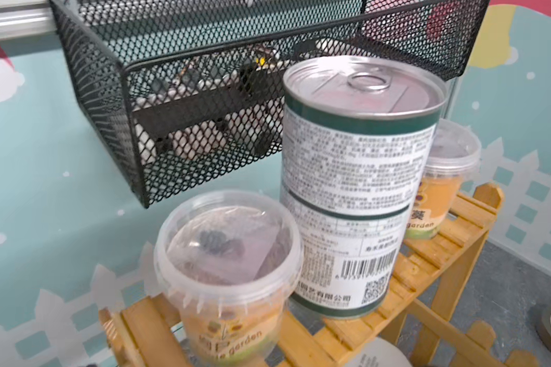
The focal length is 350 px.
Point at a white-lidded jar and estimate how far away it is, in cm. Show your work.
Location: (228, 250)
Edges: (166, 297), (302, 253)
Apparent span = sqrt((302 - 166)^2 + (297 - 253)^2) = 143 px
Physical span ≈ 6.1 cm
Depth = focal length * physical span / apparent span = 350 * 6.1 / 143 = 14.9 cm
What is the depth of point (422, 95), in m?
0.15
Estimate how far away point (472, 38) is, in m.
0.35
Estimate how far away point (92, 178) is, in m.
0.36
